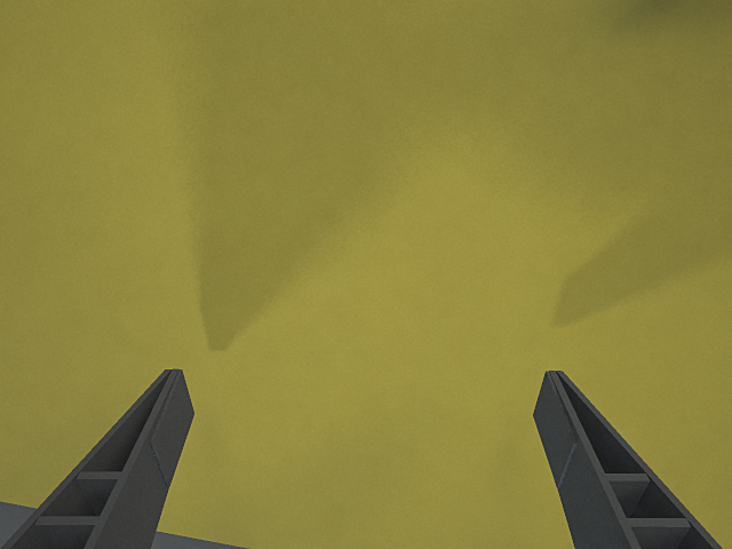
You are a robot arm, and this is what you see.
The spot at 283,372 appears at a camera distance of 14 cm.
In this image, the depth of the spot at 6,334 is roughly 13 cm.
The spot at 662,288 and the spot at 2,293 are 16 cm apart.
